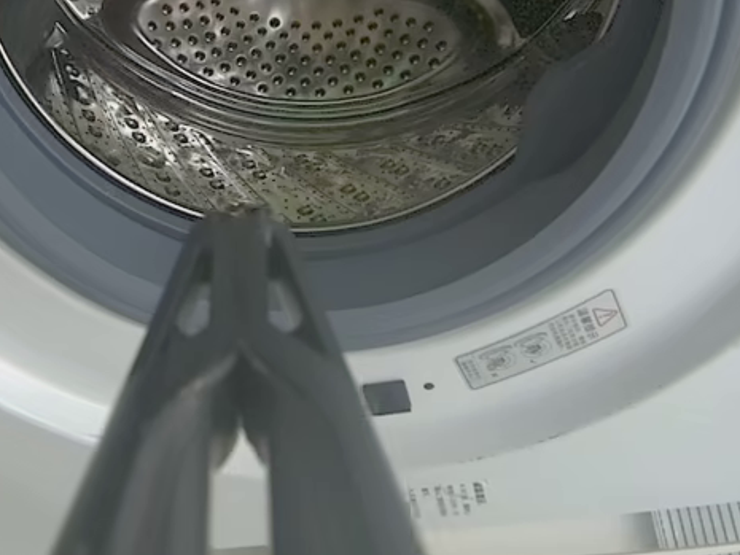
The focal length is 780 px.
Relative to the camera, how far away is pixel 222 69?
74.0cm

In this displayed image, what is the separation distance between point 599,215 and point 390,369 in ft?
0.43

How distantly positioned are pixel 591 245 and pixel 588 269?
0.048 ft

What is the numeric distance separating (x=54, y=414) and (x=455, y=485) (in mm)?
220

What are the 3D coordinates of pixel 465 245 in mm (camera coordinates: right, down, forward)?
(46, -16, 399)

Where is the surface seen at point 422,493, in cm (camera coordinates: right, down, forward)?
(2.6, 11.7, 44.9)

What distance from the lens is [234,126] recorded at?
745mm

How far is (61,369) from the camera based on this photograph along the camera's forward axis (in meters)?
0.42

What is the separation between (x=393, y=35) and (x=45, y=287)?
455mm

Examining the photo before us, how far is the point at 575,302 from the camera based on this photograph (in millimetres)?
390

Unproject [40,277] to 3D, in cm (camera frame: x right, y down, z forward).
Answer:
(-16.6, 0.1, 37.9)

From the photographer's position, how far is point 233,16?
27.72 inches

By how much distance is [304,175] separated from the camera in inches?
28.71

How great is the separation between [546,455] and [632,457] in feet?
0.14

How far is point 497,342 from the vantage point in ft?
1.34

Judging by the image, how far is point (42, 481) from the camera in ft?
1.47

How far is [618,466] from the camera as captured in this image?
0.44 m

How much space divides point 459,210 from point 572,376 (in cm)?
9.9
